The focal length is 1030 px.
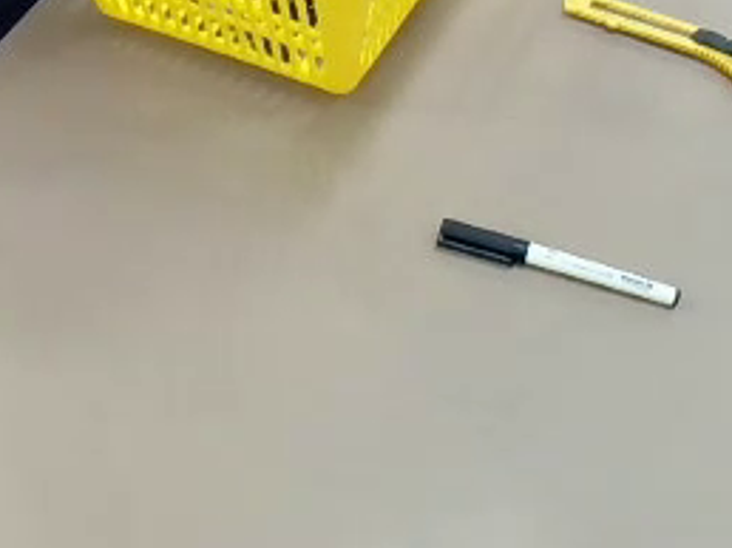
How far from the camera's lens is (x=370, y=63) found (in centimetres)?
62.1

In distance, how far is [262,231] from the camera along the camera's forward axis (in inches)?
22.68

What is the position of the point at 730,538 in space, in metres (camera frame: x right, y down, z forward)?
(0.183, 0.129, 0.481)

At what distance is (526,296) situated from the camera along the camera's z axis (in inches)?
21.82

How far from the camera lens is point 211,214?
58.2cm

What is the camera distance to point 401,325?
54.4cm

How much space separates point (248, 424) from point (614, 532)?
0.19 metres

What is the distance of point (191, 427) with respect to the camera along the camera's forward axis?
513 millimetres

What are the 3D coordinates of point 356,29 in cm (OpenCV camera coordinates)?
(-0.6, -13.6, 56.3)

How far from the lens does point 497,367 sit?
1.741ft

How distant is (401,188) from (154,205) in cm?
14.2

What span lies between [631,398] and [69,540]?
29.5cm

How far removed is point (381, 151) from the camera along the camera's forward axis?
60.6 cm

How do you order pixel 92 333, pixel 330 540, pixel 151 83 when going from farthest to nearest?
pixel 151 83
pixel 92 333
pixel 330 540

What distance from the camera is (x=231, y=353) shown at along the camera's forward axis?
535 mm

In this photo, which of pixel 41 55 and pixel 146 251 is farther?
pixel 41 55

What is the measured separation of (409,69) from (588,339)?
8.39 inches

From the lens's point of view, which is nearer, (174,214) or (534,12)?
(174,214)

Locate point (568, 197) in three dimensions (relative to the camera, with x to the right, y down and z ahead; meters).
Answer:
(0.117, -0.046, 0.590)

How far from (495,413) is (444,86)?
22.1 cm

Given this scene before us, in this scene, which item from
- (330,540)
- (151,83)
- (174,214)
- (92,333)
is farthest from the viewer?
(151,83)

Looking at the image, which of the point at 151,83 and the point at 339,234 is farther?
the point at 151,83

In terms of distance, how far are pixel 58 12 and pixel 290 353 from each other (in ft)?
1.03
